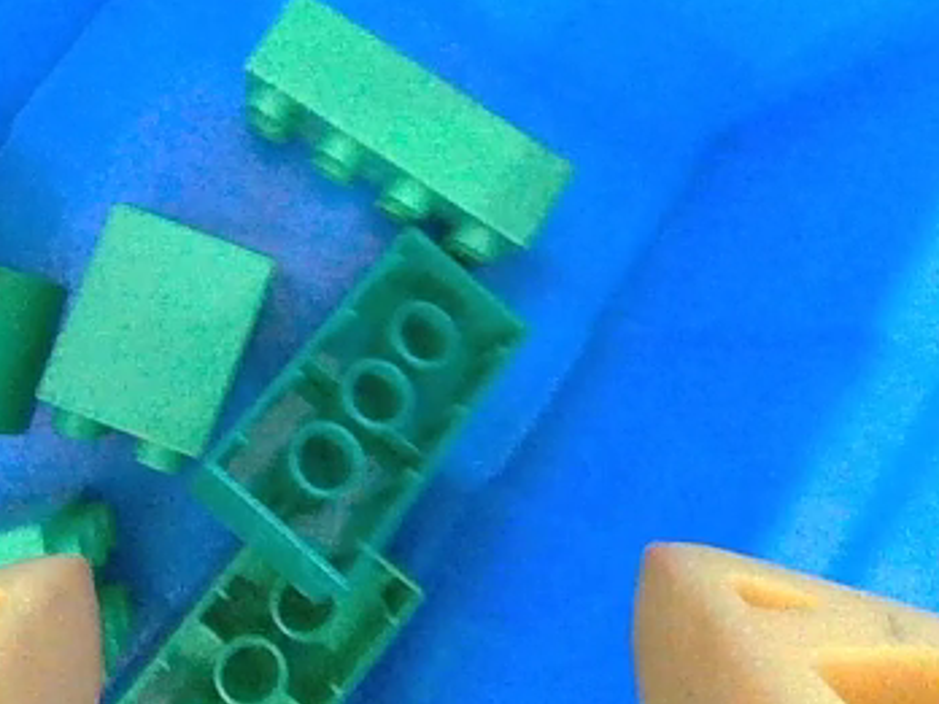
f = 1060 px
<question>Turn the image a quarter turn anticlockwise: which of the green lego at pixel (392, 122) or the green brick at pixel (171, 298) is then nearer the left-hand edge?</question>
<answer>the green lego</answer>
<question>Scanning the image from right to left, is the green brick at pixel (171, 298) passed before the green lego at pixel (392, 122)?</question>
<answer>no</answer>
<question>Suppose the image were accidentally flipped horizontally. Would the green brick at pixel (171, 298) then show up to the right or left of the green lego at pixel (392, 122)?</question>
<answer>right</answer>
